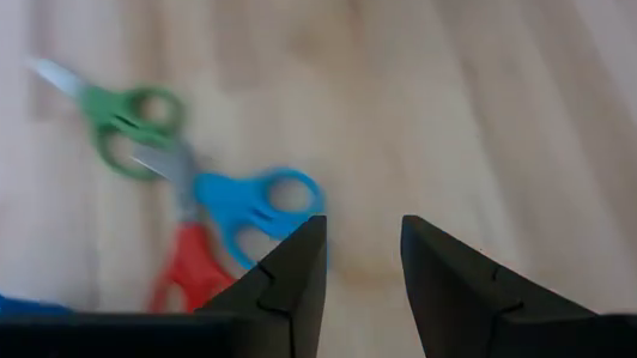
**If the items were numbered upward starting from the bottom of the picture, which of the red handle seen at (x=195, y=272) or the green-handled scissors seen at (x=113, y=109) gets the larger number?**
the green-handled scissors

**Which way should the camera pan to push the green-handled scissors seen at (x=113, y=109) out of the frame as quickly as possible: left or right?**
right

